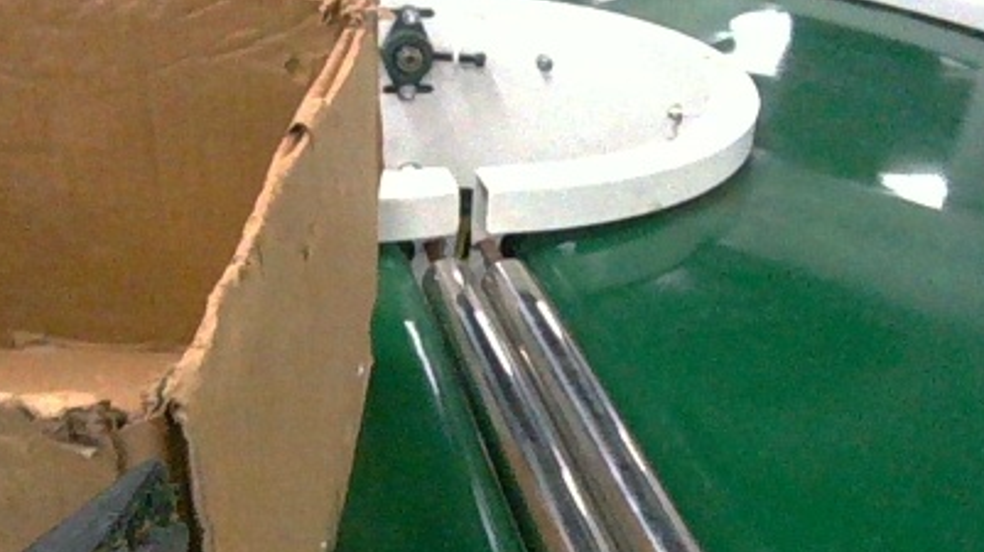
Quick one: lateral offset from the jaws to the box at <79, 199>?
left 21.6 cm

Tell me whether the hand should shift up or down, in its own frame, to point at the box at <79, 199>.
down

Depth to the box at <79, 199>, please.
about 47.2 cm

